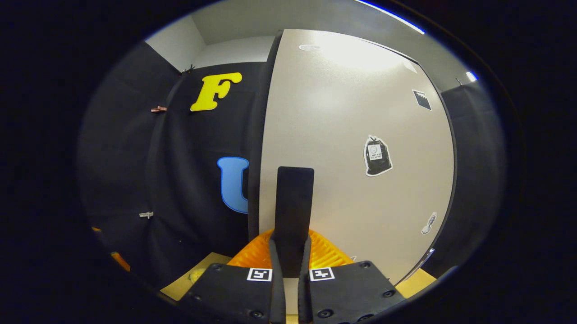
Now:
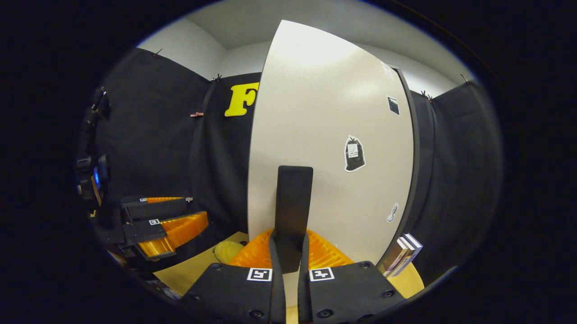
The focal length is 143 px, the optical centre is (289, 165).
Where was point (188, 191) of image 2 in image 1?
[147, 204]
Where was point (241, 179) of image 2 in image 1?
[207, 189]
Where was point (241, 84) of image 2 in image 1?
[215, 75]
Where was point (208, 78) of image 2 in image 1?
[179, 69]
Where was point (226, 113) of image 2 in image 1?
[192, 107]
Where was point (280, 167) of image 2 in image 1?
moved
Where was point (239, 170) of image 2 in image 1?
[204, 179]
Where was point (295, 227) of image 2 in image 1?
moved
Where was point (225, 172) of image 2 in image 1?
[187, 181]
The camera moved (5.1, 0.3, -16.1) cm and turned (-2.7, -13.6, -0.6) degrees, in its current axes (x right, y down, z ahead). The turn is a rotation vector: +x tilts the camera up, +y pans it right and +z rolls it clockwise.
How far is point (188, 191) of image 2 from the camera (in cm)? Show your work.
Match in image 1: (147, 204)
Lens distortion: too large to triangulate
Depth by eye ≈ 80.8 cm
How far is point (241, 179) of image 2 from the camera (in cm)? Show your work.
Match in image 1: (207, 189)
Lens distortion: too large to triangulate
Depth by eye ≈ 81.4 cm
